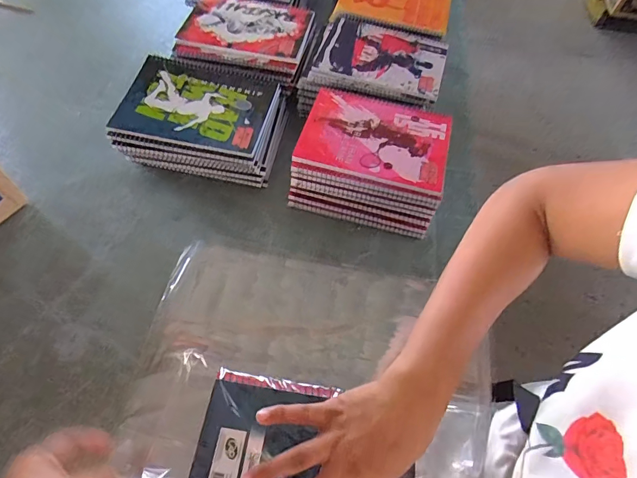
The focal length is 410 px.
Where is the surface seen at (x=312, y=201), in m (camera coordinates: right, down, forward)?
(-0.009, -0.052, 0.569)

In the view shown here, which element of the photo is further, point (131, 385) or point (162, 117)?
point (162, 117)

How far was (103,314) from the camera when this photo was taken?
0.48 metres

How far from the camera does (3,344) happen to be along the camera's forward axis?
1.495 feet

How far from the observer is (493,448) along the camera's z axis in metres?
0.41

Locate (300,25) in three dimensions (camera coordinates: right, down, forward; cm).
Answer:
(-3.0, -35.4, 67.7)

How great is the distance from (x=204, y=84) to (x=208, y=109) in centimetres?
5.0

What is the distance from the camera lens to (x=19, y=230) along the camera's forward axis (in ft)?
1.74

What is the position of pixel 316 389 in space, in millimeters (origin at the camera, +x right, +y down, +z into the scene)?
(-2, 149, 403)

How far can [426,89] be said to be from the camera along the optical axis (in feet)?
2.04

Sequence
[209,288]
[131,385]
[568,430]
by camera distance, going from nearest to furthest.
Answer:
1. [568,430]
2. [131,385]
3. [209,288]

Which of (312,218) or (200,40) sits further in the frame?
(200,40)

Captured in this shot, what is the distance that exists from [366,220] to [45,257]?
414 mm

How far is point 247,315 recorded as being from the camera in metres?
0.48

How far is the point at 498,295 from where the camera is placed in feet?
1.11

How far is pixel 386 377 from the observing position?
32.2cm

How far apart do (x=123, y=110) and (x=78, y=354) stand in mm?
309

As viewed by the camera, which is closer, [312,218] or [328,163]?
[328,163]

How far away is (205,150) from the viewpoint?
530 millimetres

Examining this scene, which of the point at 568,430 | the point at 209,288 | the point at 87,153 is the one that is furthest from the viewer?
the point at 87,153

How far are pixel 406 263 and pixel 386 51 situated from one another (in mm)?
363

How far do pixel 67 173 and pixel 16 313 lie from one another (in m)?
0.21

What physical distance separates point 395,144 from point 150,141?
0.33 m
